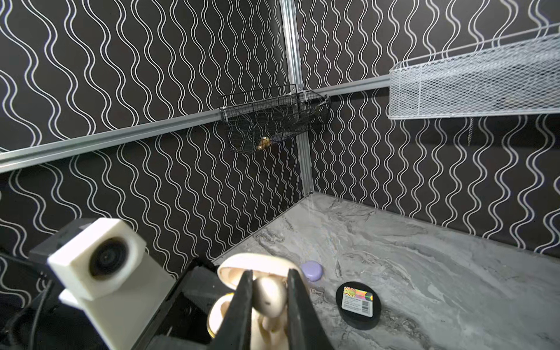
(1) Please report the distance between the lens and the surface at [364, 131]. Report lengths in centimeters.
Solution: 67.2 cm
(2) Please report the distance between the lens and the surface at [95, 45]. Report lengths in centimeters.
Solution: 39.8 cm
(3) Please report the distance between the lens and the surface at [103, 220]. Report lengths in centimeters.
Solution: 11.6 cm
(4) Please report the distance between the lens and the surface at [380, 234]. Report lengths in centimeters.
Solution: 56.6 cm
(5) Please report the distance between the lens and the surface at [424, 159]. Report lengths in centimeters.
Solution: 57.0 cm
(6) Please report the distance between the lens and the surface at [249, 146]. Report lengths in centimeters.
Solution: 69.0 cm
